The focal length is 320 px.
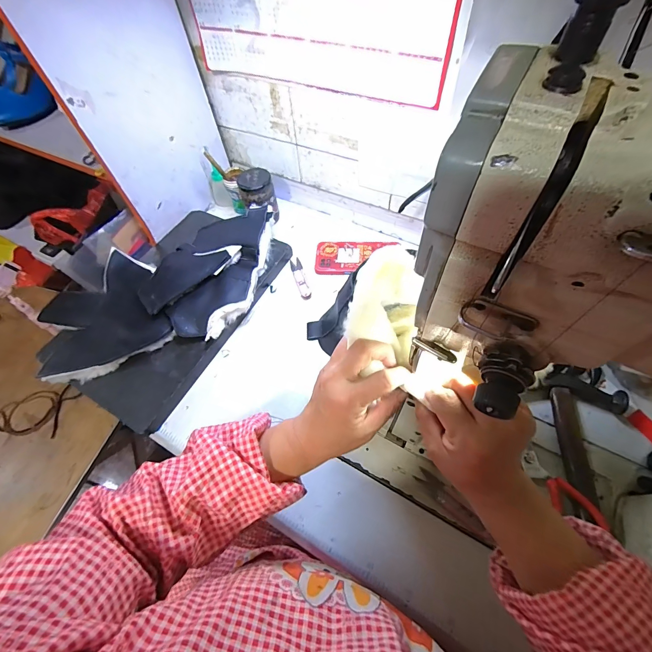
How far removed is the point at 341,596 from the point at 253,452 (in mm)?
123

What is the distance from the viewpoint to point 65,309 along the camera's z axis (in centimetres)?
56.7

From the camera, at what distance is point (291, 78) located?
0.516m

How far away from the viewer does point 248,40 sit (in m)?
0.498

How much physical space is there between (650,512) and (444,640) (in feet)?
0.855

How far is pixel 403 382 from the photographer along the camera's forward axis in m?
0.271

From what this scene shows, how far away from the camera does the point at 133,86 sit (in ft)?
1.634

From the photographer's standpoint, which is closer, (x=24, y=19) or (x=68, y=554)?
(x=68, y=554)

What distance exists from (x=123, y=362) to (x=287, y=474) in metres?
0.381

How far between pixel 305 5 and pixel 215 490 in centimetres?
58.1

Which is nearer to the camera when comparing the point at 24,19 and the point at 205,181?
the point at 24,19

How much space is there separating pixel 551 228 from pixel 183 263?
575mm

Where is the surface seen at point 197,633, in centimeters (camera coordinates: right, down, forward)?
(-7.2, 17.3, 18.1)

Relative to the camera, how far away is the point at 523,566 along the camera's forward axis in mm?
243

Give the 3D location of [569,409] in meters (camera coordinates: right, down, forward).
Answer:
(0.329, 0.113, 0.436)

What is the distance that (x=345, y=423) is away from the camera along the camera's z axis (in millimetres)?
266

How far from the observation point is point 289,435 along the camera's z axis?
0.970 feet

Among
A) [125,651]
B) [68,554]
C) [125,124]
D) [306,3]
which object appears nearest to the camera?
[125,651]

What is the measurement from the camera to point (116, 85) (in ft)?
1.563

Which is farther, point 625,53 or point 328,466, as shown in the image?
point 328,466

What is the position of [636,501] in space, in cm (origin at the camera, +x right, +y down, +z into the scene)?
(35.5, 20.0, 36.9)

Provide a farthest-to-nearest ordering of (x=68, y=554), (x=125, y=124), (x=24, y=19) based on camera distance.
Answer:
(x=125, y=124), (x=24, y=19), (x=68, y=554)

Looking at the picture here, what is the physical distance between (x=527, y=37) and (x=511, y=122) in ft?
1.256
